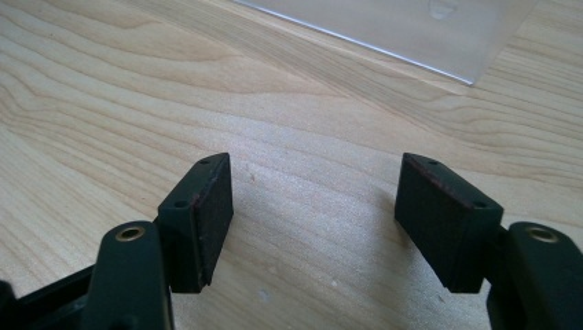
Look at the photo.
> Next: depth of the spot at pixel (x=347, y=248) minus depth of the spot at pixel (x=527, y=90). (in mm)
-37mm.
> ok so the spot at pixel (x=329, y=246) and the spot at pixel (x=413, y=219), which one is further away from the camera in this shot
The spot at pixel (x=329, y=246).
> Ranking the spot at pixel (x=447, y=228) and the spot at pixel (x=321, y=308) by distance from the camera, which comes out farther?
The spot at pixel (x=321, y=308).
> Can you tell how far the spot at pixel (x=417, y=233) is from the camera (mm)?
85mm.
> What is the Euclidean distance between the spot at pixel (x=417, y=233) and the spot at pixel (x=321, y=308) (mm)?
41mm.
